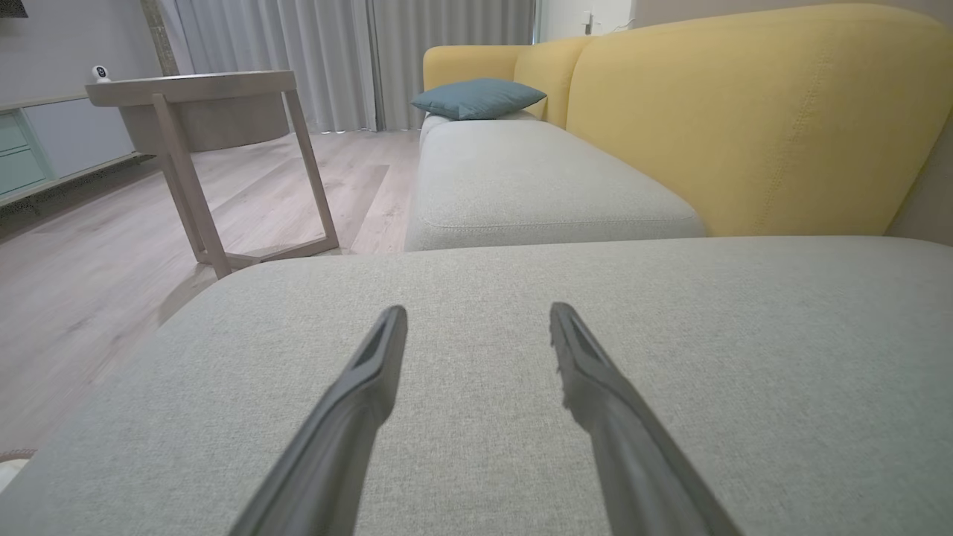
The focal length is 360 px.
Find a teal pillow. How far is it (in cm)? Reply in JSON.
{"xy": [485, 97], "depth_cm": 158.9}
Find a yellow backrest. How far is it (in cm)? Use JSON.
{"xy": [772, 109], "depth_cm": 56.4}
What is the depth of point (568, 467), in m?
0.21
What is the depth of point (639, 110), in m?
0.96
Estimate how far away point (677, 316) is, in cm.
31.7
